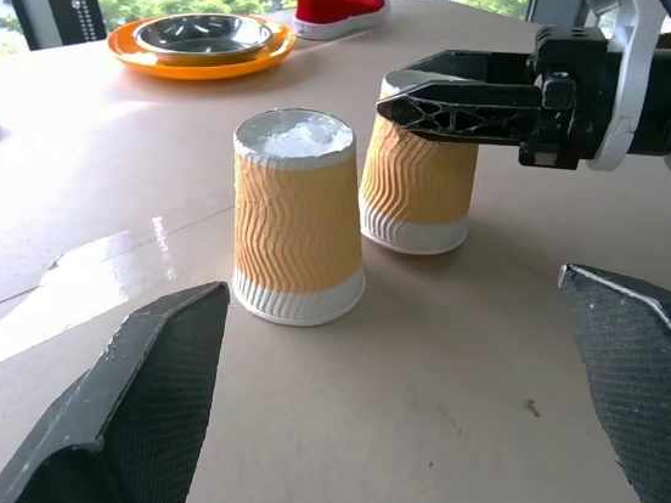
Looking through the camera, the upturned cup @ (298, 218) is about 22 cm away.
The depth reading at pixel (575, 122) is 20 cm.
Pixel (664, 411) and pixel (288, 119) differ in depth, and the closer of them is pixel (664, 411).
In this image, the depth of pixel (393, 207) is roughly 28 cm.
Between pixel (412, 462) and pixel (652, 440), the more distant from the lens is pixel (412, 462).
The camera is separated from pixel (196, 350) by 8 cm.
